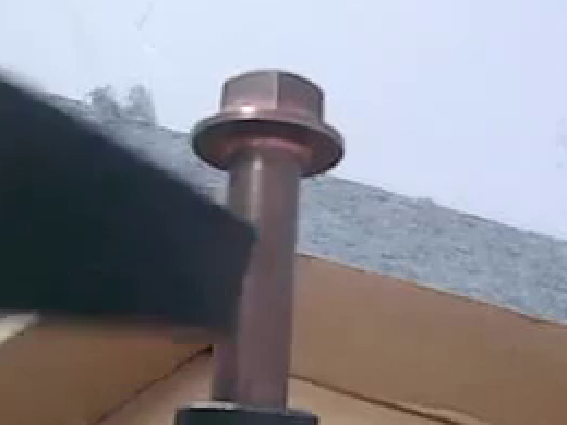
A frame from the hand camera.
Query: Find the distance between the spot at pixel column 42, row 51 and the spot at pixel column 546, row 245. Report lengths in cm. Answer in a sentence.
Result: The 3D distance between the spot at pixel column 42, row 51 and the spot at pixel column 546, row 245 comes to 29.3 centimeters.
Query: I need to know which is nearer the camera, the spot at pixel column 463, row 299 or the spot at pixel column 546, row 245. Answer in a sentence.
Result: Between the spot at pixel column 463, row 299 and the spot at pixel column 546, row 245, the one more in the foreground is the spot at pixel column 463, row 299.
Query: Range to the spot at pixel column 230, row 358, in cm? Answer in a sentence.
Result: In this image, the depth of the spot at pixel column 230, row 358 is roughly 11.8 centimeters.
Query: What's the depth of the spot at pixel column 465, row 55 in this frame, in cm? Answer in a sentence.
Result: The distance from the camera to the spot at pixel column 465, row 55 is 42.4 centimeters.
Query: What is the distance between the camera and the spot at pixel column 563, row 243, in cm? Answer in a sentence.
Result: The scene depth at the spot at pixel column 563, row 243 is 41.6 centimeters.
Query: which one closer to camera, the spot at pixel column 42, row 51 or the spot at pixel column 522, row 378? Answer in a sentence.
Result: Comparing how far the spot at pixel column 42, row 51 and the spot at pixel column 522, row 378 are from the camera, the nearer is the spot at pixel column 522, row 378.
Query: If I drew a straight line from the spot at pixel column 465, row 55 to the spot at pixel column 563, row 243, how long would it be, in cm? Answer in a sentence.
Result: Taking depth into account, the spot at pixel column 465, row 55 and the spot at pixel column 563, row 243 are 9.0 centimeters apart.
